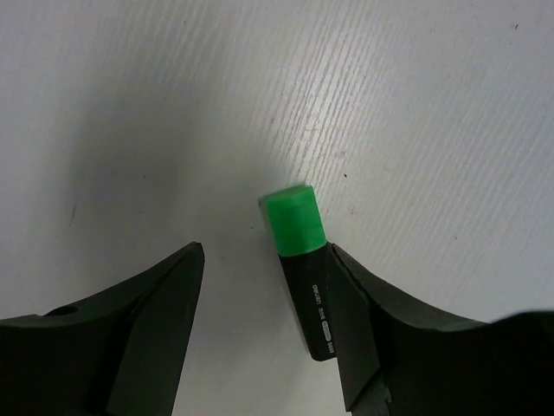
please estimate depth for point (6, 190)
17.0 cm
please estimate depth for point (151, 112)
16.8 cm
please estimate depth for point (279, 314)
20.3 cm
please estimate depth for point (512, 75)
18.3 cm
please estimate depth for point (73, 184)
17.3 cm
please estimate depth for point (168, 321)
10.2 cm
